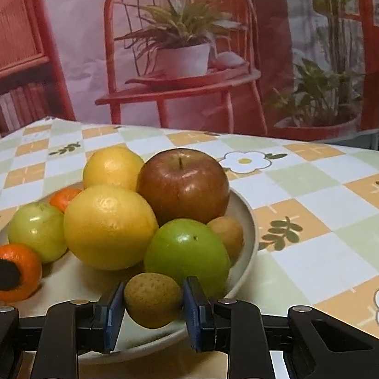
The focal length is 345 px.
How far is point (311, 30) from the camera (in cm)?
83.7
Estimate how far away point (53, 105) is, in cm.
83.6
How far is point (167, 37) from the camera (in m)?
0.803
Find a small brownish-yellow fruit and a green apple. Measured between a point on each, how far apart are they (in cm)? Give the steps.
Small brownish-yellow fruit: at (153, 299), depth ≈ 13.3 cm
Green apple: at (186, 255), depth ≈ 17.8 cm
Offset across the image ≈ 2.1 cm
Depth offset = 17.8 - 13.3 = 4.5 cm
Distance = √(offset across the image² + depth offset²) = √(2.1² + 4.5²) = 5.0 cm
